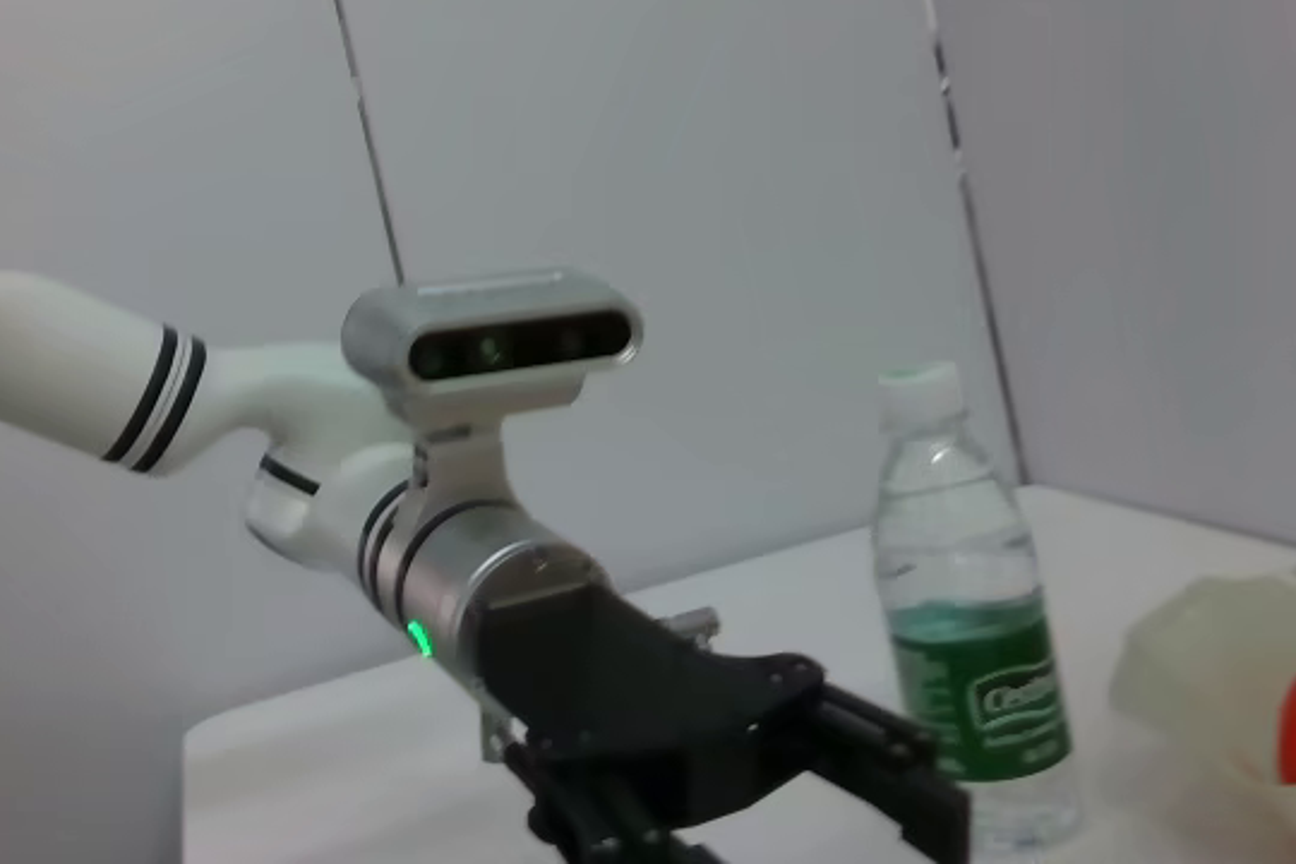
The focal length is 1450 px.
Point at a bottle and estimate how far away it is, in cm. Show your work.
Position in the image: (973, 661)
Edges: (888, 634), (1046, 600)
Apparent size = √((1046 − 888)² + (634 − 600)²) = 162 px
True size ≈ 5.8 cm
Depth = focal length × true size ÷ apparent size = 1450 × 5.8 ÷ 162 = 51.9 cm
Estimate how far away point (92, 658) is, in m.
0.875
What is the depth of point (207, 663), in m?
0.894
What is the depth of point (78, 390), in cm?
55.2
